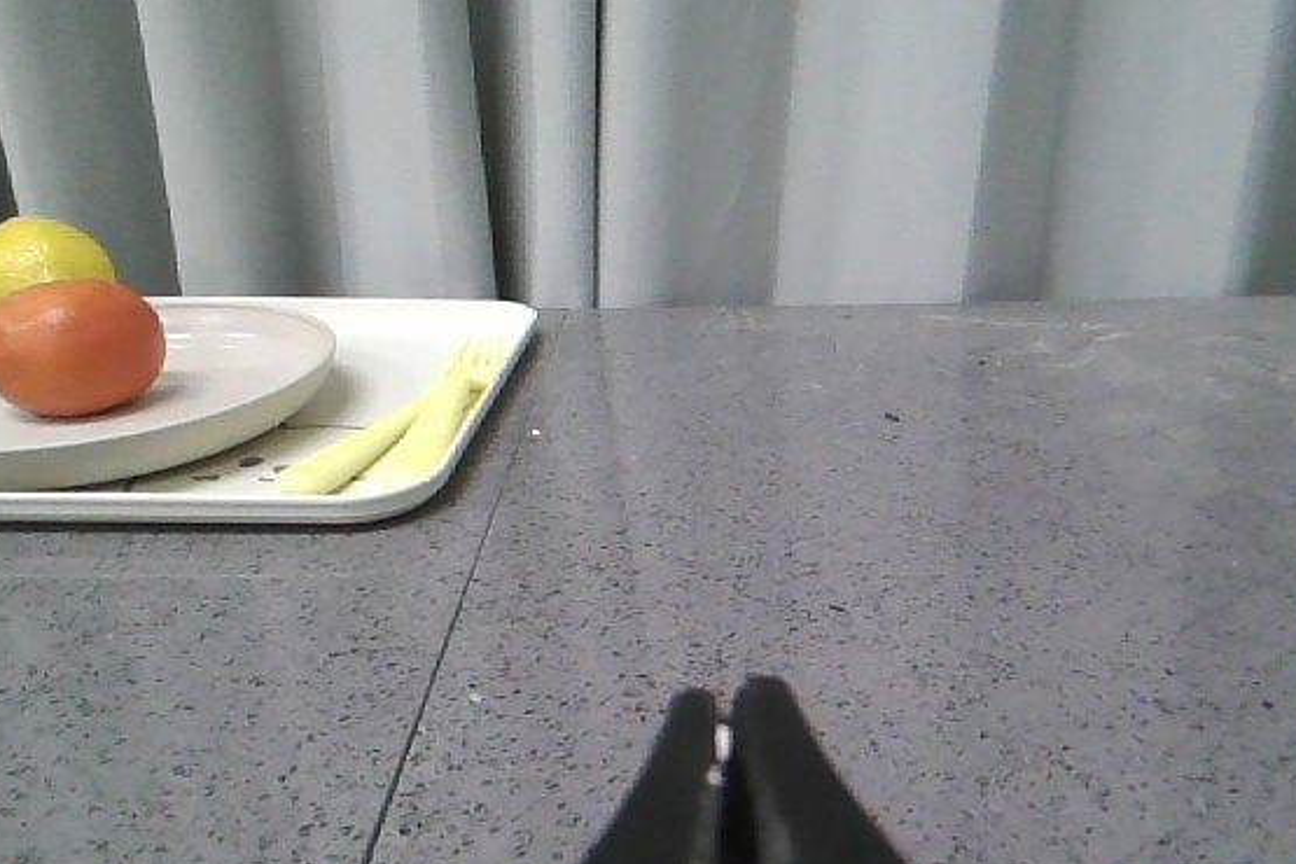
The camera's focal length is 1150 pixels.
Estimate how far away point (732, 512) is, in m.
0.441
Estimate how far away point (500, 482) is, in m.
0.468
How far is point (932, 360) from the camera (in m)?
0.611
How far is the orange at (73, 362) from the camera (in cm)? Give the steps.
Real size ≈ 5.8 cm
Edges: (69, 280), (77, 415)
Size in the image = √((77 - 69)² + (415 - 280)²) = 135 px
Depth = focal length × real size / size in the image = 1150 × 5.8 / 135 = 49.4 cm
